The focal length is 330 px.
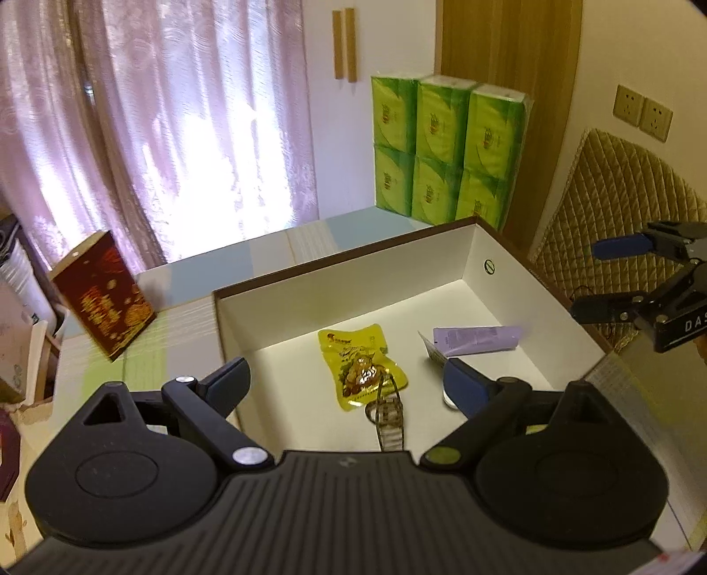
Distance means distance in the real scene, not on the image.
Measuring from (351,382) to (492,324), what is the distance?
212 mm

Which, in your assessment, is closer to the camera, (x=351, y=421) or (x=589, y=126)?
(x=351, y=421)

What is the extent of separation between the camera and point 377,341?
1.330ft

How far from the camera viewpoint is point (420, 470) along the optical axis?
2.20 inches

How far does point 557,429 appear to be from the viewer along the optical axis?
61 millimetres

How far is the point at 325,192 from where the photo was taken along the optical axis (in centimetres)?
138.2

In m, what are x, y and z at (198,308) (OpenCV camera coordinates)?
(-0.223, 0.041, 0.457)

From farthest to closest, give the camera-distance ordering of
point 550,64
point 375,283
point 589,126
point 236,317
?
point 589,126 > point 550,64 > point 375,283 > point 236,317

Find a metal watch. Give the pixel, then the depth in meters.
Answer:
[389, 416], 0.334 meters

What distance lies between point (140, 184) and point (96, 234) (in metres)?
0.962

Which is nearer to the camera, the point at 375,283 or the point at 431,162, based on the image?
the point at 375,283

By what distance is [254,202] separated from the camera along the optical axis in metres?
1.418

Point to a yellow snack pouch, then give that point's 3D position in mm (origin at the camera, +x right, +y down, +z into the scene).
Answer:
(360, 367), at (15, 98, 365)

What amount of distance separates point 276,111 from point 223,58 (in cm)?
31.7

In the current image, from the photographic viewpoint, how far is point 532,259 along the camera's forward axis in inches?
36.22

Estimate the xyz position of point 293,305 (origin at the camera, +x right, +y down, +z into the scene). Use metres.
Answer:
(-0.063, 0.028, 0.376)

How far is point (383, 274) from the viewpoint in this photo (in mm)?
403

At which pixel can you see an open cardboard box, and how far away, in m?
[469,261], 0.456 m

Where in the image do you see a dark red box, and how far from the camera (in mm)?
(104, 305), 341 mm

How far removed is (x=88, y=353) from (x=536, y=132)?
1.065 m

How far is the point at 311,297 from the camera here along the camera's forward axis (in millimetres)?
379

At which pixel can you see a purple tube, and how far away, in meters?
(477, 339), 0.382 meters
